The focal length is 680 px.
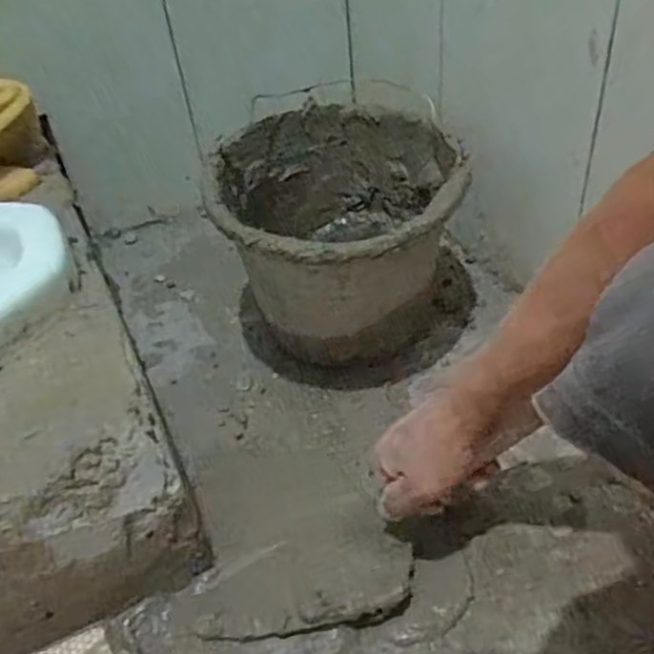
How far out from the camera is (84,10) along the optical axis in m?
0.943

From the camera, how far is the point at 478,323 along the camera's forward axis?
768 mm

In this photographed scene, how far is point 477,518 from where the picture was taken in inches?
22.75

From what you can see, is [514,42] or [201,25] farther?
[201,25]

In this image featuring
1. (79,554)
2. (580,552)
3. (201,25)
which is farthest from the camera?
(201,25)

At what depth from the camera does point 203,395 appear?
2.384 ft

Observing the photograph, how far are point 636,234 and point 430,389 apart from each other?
36.6 centimetres

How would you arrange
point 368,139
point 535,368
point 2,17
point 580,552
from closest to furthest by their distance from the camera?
point 535,368, point 580,552, point 368,139, point 2,17

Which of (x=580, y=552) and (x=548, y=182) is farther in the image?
(x=548, y=182)

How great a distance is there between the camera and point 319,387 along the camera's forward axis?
73.1 cm

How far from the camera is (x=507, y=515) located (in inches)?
22.74

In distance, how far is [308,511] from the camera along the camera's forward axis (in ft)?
1.980

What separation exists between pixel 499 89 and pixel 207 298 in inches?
16.89

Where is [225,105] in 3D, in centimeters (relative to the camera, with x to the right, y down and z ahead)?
(-19.7, -43.1, 131.5)

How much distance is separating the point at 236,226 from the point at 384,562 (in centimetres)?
30.9

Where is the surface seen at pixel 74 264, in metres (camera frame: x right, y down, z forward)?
(-0.226, -0.056, 0.606)

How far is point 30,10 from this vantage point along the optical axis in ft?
2.926

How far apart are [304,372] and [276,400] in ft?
0.159

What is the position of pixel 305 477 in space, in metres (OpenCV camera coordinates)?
(-0.020, 0.141, 0.637)

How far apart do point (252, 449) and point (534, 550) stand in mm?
278

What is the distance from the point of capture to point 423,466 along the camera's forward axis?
47.6 cm

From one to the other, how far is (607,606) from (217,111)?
43.29 inches

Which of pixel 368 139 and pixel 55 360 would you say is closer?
pixel 55 360
